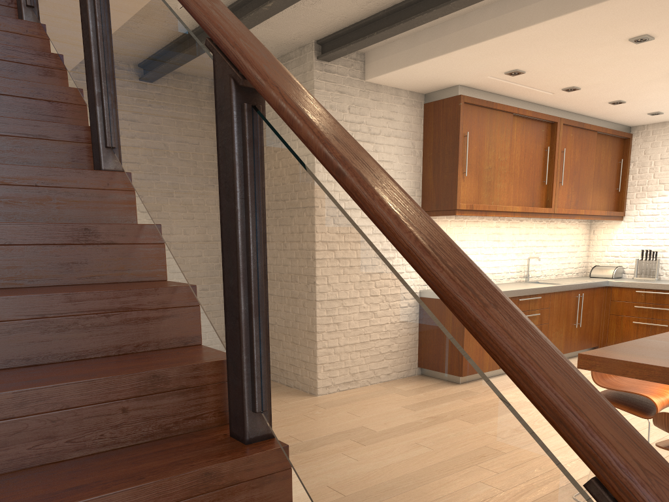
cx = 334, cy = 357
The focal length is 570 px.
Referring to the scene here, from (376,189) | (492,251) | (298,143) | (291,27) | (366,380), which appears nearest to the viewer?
(376,189)

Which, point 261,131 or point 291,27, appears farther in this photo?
point 291,27

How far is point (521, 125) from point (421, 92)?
1.21m

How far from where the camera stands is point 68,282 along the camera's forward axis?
1774 millimetres

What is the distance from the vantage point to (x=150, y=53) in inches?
66.9

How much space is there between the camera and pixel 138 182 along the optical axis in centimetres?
191

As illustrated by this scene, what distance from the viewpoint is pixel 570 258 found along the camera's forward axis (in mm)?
7599

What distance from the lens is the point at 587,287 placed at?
679cm

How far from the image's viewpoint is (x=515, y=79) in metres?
5.03

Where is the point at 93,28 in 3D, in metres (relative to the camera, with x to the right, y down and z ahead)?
(-0.84, -1.15, 1.99)

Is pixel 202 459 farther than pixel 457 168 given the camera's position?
No

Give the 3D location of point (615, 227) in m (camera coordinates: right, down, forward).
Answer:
(3.71, -1.72, 7.52)

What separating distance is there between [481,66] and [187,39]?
3.84 m

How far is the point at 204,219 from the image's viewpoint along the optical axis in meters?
1.56

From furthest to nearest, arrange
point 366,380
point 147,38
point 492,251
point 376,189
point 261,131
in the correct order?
point 492,251
point 147,38
point 261,131
point 366,380
point 376,189

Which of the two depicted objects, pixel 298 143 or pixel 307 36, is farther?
pixel 298 143

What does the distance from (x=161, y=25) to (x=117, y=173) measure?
59cm

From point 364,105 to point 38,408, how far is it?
180 inches

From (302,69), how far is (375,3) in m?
1.03

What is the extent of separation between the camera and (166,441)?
1493 mm

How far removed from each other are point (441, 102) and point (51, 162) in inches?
165

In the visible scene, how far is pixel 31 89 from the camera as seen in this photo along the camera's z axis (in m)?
2.27

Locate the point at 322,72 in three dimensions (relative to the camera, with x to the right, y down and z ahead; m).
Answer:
(-0.10, -2.38, 4.78)
